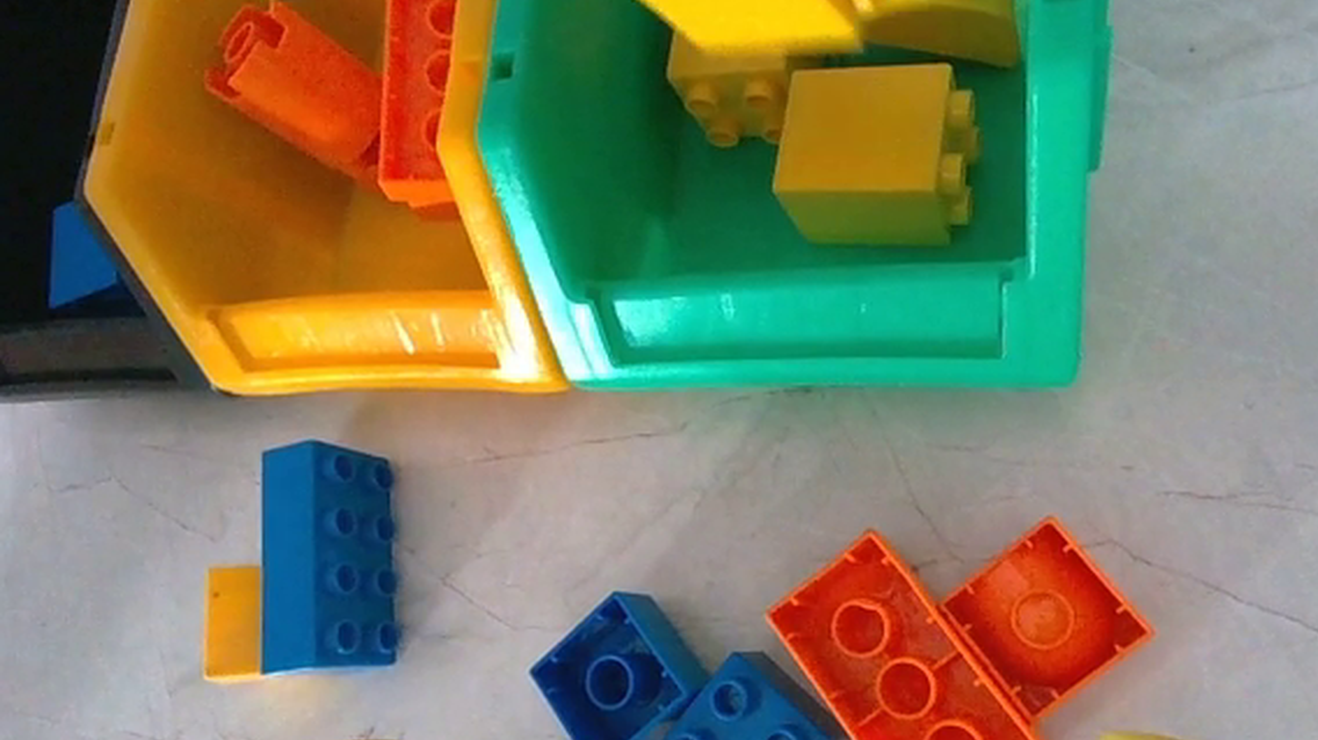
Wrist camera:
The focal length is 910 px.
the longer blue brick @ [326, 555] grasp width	1.4 in.
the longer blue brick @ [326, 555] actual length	2.5 in.
